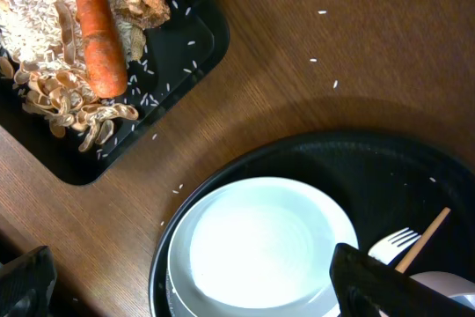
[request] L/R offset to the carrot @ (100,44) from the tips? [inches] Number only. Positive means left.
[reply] 2.8
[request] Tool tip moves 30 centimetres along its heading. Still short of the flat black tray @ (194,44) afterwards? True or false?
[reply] False.
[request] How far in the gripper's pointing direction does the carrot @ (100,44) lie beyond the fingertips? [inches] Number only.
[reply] 6.4
